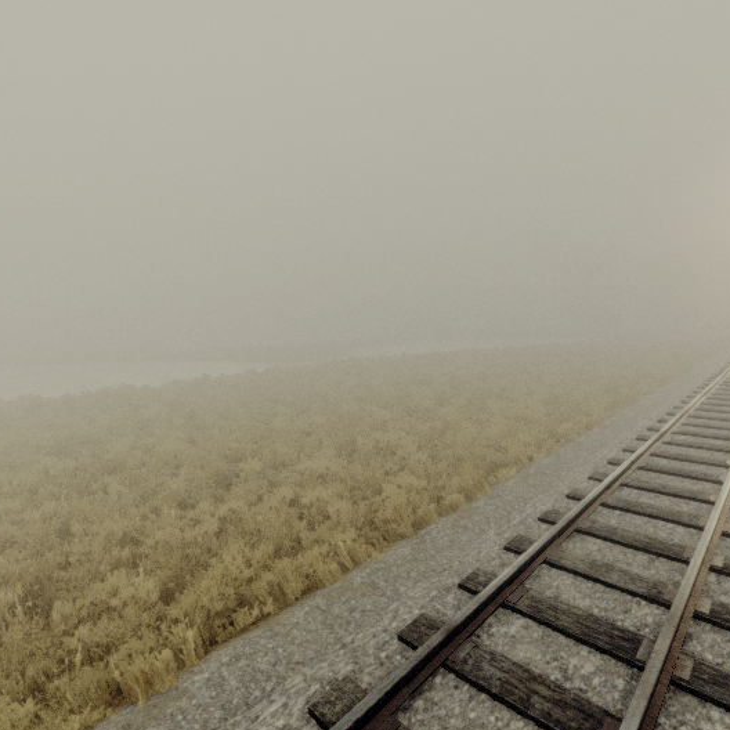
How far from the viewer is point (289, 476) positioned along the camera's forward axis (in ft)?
35.4

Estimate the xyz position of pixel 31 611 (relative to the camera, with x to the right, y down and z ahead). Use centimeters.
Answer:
(-461, 341, 654)

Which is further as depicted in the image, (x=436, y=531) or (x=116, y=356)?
(x=116, y=356)

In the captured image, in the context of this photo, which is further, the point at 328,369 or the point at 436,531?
the point at 328,369

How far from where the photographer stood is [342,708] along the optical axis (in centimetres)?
371

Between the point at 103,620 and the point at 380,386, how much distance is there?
59.5ft

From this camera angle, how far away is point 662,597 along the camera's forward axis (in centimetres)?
475

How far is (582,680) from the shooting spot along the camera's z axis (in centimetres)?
386

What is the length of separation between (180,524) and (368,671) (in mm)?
4946

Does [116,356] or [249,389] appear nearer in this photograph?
[249,389]

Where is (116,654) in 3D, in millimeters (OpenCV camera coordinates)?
(-2692, 3151, 5133)

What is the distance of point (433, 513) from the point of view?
25.2ft

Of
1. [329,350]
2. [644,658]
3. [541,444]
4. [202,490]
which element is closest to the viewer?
[644,658]

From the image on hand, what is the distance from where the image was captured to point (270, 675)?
4.38 metres

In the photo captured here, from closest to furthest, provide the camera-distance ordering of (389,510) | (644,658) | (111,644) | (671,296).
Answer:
(644,658) < (111,644) < (389,510) < (671,296)

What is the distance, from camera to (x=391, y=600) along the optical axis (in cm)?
535

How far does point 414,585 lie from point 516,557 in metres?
1.38

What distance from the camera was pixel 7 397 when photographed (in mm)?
29991

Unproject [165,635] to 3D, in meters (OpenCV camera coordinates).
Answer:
(-2.28, 3.09, 5.36)

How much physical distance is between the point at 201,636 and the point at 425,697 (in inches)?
123

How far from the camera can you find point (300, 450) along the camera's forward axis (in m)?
12.9

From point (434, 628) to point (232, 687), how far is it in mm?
1946
